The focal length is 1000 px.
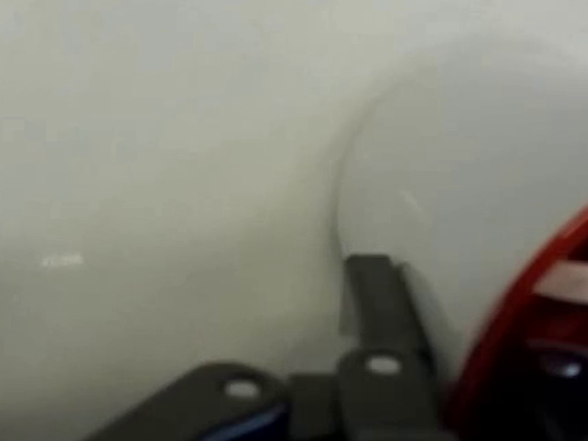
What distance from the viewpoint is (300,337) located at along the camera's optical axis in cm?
25.9

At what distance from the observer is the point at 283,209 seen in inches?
9.66

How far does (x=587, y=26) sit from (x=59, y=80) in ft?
0.403

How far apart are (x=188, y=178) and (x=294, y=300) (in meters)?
0.042

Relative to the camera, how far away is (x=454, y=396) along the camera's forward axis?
0.442 ft

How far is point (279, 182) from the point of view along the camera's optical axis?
242 millimetres

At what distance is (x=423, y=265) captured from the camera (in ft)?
0.527

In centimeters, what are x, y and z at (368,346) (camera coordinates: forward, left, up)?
(13.4, -1.0, -1.7)

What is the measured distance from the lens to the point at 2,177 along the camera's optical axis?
0.774ft

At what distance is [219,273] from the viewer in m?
0.250

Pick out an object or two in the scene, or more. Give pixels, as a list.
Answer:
- mug [492,149]

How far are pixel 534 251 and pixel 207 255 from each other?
0.418 feet

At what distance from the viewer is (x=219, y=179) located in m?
0.241

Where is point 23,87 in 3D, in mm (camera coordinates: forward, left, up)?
(228, 63, 31)

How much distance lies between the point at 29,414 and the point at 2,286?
3.8 cm
